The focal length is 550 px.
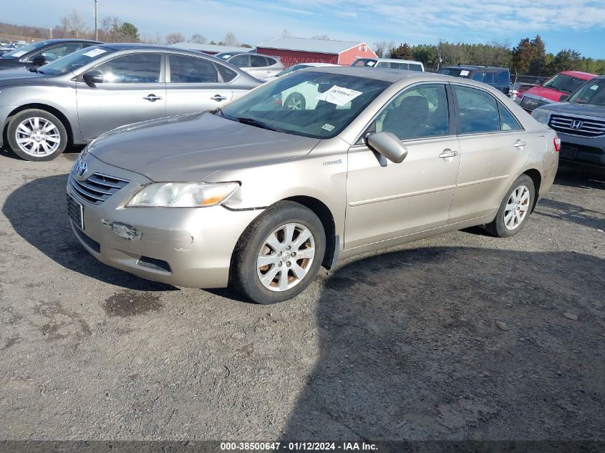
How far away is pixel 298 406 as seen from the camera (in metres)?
2.86

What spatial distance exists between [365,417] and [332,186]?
5.50 feet

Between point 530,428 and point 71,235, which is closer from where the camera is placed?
point 530,428

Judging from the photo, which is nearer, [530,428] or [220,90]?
[530,428]

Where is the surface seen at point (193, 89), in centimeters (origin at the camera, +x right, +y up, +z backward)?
(-160, 200, -802)

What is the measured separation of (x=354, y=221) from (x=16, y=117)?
5187 mm

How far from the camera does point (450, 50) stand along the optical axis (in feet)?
179

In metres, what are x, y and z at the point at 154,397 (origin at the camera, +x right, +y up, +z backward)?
(-0.76, -0.88, -2.82)

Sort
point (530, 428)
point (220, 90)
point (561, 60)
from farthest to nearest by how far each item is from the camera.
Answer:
point (561, 60) > point (220, 90) > point (530, 428)

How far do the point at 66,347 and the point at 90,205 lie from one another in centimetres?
95

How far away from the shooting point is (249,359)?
323cm

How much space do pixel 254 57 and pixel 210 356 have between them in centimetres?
1779

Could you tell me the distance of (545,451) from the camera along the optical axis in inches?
107

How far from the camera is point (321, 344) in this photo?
346cm

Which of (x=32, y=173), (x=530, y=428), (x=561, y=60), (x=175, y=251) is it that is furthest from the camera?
(x=561, y=60)

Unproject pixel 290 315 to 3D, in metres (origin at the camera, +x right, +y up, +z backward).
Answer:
(-0.08, -0.62, -3.79)

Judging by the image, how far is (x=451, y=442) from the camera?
2709 millimetres

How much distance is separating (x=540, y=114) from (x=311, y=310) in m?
7.34

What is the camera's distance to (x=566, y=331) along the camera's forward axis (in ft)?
12.9

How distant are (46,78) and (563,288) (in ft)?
21.9

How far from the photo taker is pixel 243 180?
138 inches

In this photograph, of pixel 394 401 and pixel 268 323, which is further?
pixel 268 323

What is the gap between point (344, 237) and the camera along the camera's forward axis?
412 cm
